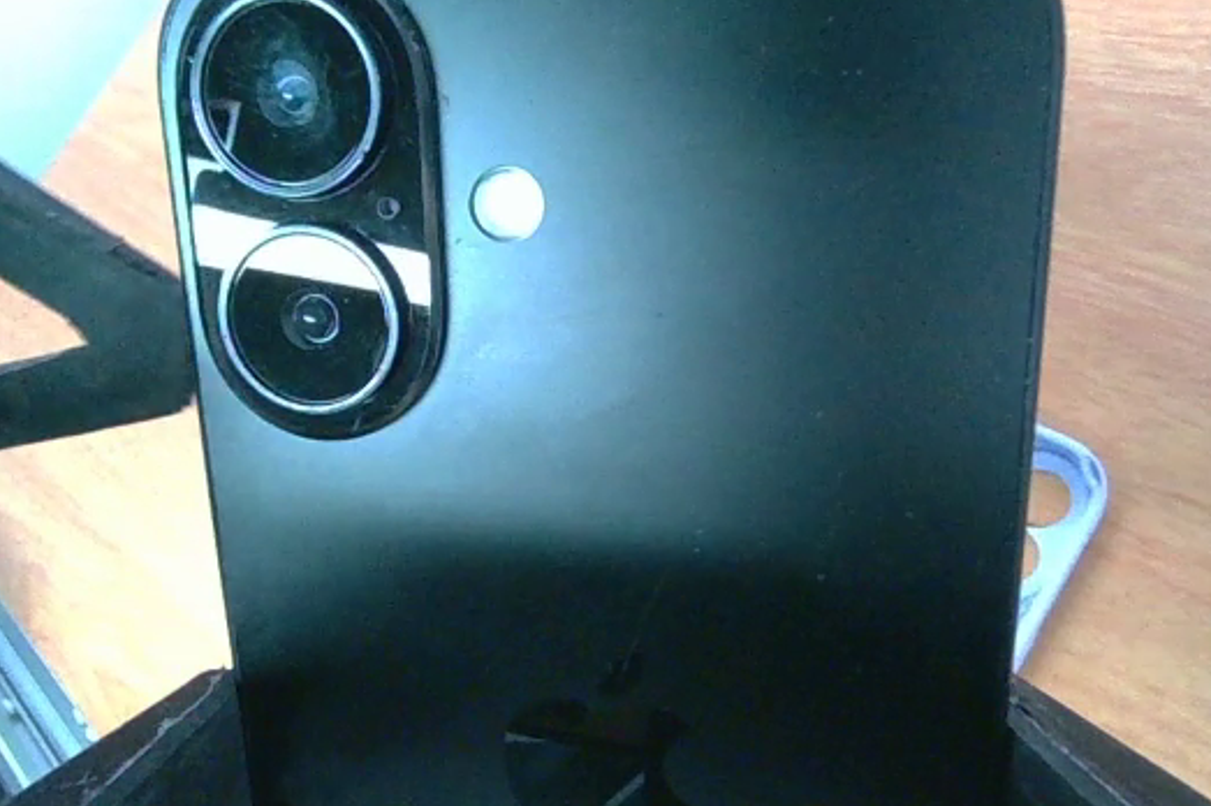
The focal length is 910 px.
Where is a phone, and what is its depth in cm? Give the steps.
Location: (614, 225)
Endpoints: (204, 432), (1033, 416)
Apparent size = √((1033 − 204)² + (432 − 416)²) = 829 px
Physical size ≈ 7.0 cm
Distance from the camera = focal length × physical size / apparent size = 910 × 7.0 / 829 = 7.7 cm
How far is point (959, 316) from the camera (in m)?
0.070
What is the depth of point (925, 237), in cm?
6.9
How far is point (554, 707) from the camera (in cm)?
8.2
